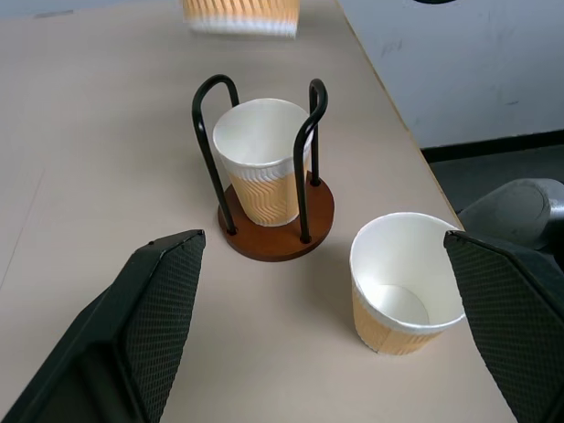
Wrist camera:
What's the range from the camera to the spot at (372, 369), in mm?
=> 243 millimetres.
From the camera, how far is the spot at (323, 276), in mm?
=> 288 millimetres.
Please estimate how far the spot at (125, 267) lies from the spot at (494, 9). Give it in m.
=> 1.100 metres.
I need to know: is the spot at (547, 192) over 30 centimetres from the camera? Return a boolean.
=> True
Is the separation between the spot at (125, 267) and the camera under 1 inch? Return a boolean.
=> False
